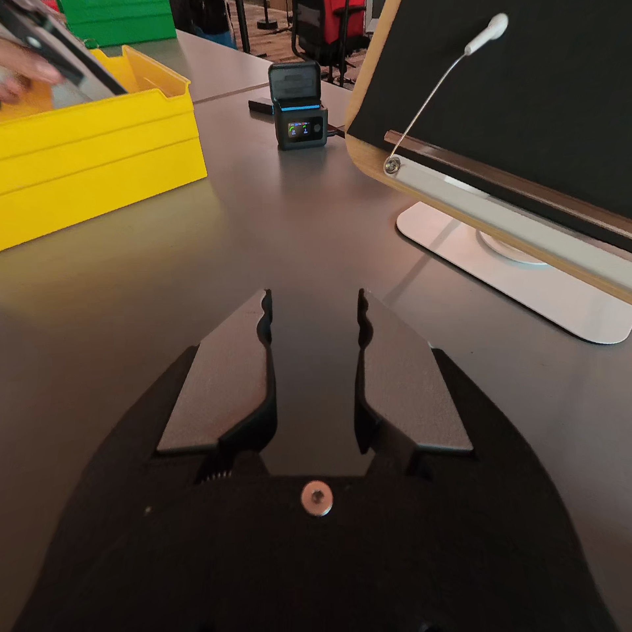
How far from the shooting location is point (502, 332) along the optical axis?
223 millimetres

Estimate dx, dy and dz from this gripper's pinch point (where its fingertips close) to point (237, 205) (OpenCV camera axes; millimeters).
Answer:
(-97, -122, 176)

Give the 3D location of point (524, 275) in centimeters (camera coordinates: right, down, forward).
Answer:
(20.2, -4.0, 25.6)

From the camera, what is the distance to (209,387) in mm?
77

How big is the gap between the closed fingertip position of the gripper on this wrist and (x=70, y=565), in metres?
0.128

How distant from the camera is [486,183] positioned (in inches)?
6.95

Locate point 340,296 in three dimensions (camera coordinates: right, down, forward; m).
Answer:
(0.023, -0.018, 0.246)

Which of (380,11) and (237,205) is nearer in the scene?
(237,205)

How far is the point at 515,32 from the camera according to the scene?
0.157m

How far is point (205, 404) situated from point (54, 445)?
0.603 feet

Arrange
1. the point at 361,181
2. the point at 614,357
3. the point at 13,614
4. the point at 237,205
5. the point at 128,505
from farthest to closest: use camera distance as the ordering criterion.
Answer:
the point at 361,181, the point at 237,205, the point at 614,357, the point at 13,614, the point at 128,505

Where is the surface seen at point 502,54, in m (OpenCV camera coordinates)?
(0.114, -0.160, 0.162)

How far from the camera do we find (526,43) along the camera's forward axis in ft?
0.509

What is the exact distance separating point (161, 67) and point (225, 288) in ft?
0.987

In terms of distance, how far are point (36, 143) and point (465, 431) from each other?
380 mm

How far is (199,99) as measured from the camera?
0.536 m

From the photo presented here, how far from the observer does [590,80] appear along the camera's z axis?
14.3 centimetres

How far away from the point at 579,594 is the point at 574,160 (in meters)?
0.204

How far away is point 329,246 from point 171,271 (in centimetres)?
16.3

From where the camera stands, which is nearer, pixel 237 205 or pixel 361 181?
pixel 237 205

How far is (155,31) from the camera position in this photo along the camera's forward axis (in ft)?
2.683

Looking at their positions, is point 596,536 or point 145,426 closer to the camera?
point 145,426

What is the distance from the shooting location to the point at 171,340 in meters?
0.218

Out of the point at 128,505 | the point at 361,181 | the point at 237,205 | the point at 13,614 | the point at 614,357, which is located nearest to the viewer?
the point at 128,505

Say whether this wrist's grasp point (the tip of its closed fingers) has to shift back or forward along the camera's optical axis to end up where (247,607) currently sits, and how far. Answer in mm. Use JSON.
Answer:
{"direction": "back", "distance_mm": 115}

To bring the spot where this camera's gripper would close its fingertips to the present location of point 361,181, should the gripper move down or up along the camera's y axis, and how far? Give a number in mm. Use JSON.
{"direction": "up", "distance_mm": 170}

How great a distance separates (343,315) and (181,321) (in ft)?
0.463
